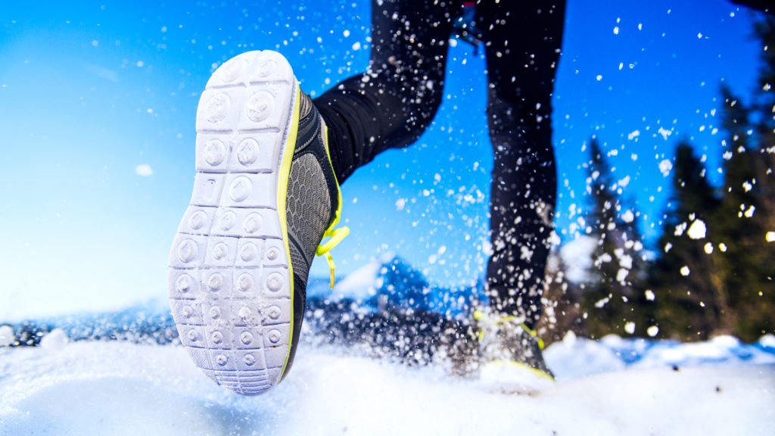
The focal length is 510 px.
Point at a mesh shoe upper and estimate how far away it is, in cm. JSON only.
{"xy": [309, 206], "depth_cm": 44.6}
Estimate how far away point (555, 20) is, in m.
0.618
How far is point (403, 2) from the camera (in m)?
0.538
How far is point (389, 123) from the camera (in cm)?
51.2
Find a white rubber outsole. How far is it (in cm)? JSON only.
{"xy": [238, 227], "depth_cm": 39.0}
